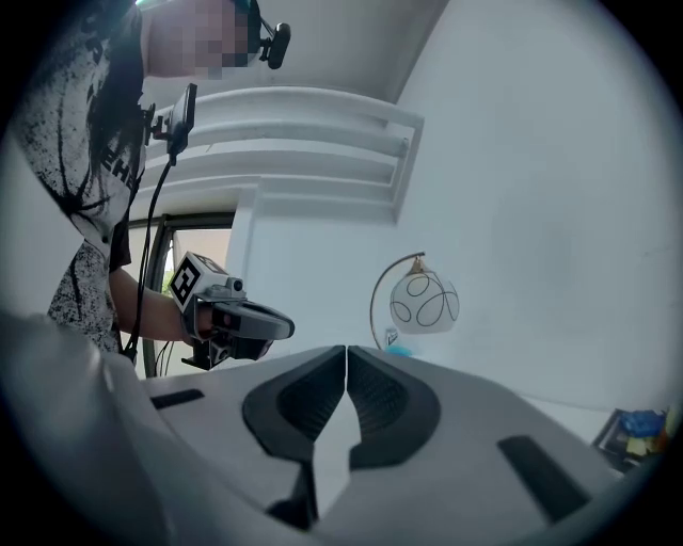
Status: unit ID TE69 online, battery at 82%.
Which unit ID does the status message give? TE69
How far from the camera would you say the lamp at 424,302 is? About 24.0 cm.
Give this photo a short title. Gripper view of a pale room
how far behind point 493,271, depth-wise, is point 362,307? About 49.0 cm.
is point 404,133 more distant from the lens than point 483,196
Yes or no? Yes.
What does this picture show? A wide-angle view over a gripper's dark jaws shows a person in a black and white patterned shirt holding a device, with a lamp against a pale wall.
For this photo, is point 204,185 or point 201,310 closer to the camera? Point 201,310.
